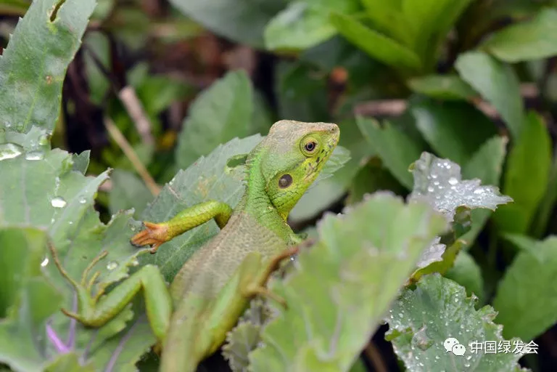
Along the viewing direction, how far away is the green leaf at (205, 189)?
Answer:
approx. 30.1 cm
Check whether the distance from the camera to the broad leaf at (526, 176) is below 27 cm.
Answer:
no
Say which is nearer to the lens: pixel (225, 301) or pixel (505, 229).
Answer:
pixel (225, 301)
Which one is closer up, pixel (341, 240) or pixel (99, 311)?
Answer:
pixel (341, 240)
